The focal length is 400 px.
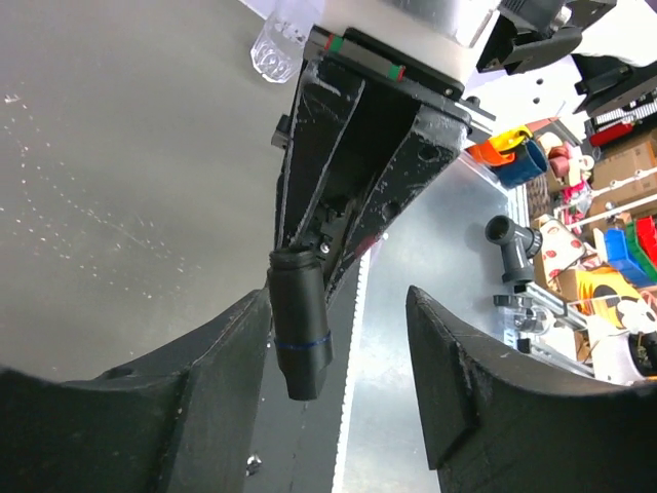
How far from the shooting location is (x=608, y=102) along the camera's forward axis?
1.304ft

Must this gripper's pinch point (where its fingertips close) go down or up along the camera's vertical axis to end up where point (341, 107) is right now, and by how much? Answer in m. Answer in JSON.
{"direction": "up", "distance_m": 0.069}

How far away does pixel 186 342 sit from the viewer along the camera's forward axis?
9.5 centimetres

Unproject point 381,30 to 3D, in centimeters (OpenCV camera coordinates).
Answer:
(1.7, -7.6, 14.0)

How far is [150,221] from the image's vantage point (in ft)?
1.357

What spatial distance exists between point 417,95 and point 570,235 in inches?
101.16

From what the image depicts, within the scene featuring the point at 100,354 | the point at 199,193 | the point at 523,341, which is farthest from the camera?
the point at 523,341

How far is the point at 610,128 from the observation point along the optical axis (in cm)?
382.0

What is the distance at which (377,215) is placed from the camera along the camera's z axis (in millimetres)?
173

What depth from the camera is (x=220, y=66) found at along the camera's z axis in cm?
52.9

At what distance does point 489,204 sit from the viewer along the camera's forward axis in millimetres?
848

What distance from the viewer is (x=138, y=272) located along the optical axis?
39.1cm

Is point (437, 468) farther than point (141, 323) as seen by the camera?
No

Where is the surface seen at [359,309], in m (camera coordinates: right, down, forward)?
(0.036, 0.086, 0.551)

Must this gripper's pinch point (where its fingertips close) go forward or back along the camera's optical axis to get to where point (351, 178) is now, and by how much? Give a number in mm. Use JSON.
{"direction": "forward", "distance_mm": 25}

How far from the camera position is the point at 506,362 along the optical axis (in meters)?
0.082

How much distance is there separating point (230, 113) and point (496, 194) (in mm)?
614

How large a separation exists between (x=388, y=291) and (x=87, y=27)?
49.2 centimetres

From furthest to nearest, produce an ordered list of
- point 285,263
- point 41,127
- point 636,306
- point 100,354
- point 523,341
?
point 636,306 > point 523,341 > point 41,127 > point 100,354 > point 285,263

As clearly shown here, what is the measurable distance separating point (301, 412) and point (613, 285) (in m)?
2.632

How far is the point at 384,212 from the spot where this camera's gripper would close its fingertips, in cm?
4.6

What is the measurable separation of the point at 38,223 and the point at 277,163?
280 mm

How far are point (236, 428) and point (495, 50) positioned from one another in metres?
0.231

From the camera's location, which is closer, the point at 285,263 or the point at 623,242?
the point at 285,263

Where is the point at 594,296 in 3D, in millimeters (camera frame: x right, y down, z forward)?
(1496, 281, 2275)

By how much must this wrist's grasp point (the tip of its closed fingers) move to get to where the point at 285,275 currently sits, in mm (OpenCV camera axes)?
(-20, -8, 14)

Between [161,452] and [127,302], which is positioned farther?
[127,302]
